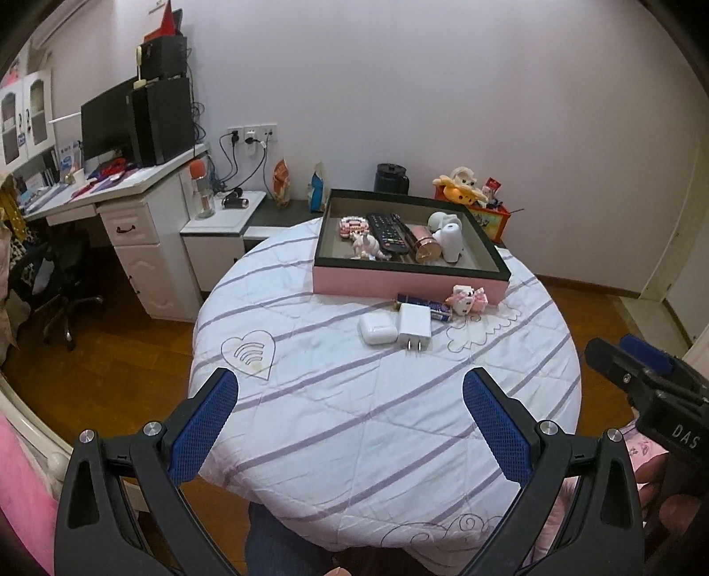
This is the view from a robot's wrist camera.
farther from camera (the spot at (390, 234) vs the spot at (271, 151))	the spot at (271, 151)
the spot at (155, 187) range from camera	31 inches
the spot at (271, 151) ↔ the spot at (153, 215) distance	25 inches
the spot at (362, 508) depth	7 inches
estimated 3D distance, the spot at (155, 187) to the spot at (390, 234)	36 inches
